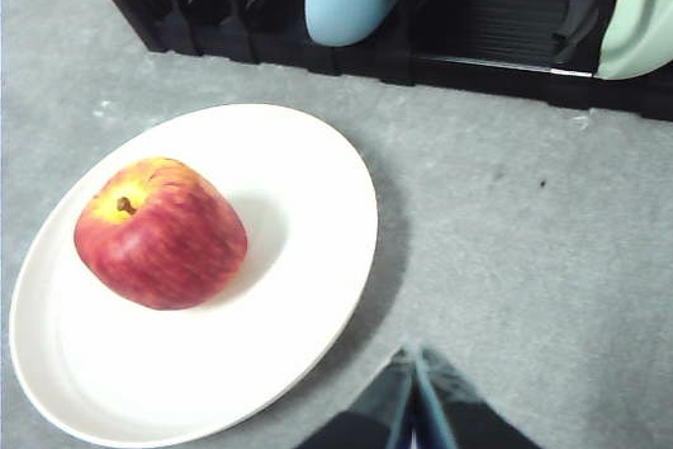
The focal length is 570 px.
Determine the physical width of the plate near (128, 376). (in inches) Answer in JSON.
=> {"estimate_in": 7.8}
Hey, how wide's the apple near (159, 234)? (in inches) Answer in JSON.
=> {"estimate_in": 2.9}
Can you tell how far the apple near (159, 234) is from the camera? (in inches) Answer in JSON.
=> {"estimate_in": 10.1}
